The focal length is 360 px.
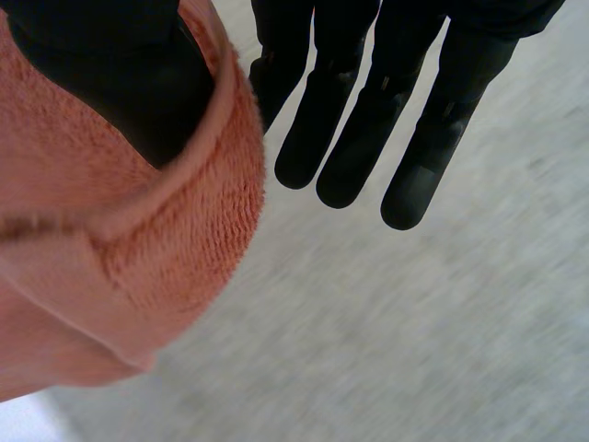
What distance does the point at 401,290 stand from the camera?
1.888 feet

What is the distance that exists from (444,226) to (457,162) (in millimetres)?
117

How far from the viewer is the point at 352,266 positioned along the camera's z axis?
1.894 feet

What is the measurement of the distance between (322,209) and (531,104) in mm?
432

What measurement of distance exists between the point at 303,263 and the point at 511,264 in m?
0.345

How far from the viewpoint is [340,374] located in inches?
21.58

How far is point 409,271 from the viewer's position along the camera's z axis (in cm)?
58.2

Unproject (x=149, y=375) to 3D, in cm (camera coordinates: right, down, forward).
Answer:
(-20.9, 23.2, 53.2)

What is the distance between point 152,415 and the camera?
0.524 meters

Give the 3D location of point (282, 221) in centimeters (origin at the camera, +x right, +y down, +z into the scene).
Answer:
(-1.3, 0.6, 58.3)

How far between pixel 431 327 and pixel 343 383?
16.2 cm

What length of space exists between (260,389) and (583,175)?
25.81 inches

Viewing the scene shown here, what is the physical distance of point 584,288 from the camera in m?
0.594

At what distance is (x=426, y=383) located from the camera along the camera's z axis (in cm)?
55.3

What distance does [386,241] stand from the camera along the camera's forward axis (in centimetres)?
58.8

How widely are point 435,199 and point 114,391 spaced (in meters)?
0.581

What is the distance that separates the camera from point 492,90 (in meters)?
0.647

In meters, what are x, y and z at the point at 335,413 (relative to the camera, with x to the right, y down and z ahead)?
(0.066, 0.293, 0.538)
